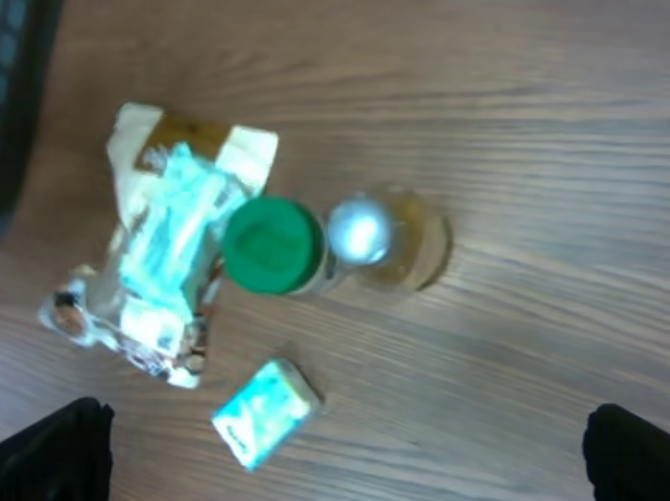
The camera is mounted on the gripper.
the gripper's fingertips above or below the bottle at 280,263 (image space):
below
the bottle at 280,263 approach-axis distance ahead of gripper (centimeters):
22.1
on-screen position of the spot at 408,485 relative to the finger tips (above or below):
below
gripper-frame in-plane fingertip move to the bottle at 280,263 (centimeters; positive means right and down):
[-5.3, 7.6]
